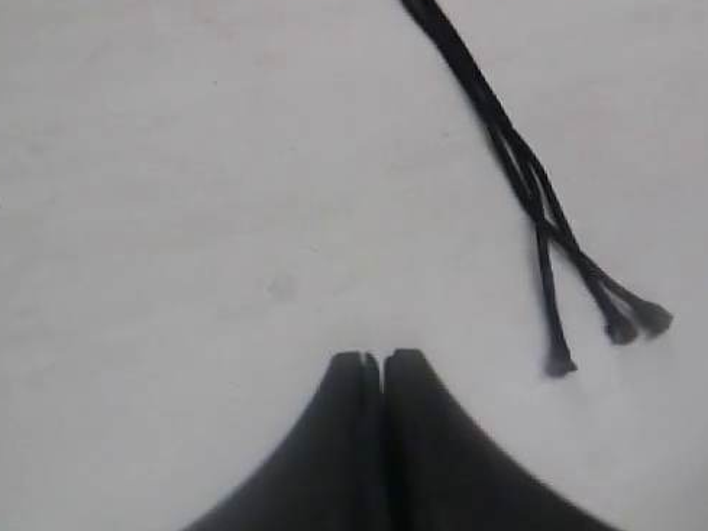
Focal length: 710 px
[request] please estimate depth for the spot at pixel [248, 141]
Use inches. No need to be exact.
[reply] 19 inches
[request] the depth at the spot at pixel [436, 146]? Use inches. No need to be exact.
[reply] 20 inches
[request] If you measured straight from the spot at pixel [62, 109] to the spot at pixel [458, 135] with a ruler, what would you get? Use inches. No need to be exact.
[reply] 10 inches
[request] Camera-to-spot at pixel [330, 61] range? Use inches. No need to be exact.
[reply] 20 inches
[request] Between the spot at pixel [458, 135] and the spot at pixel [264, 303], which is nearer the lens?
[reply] the spot at pixel [264, 303]
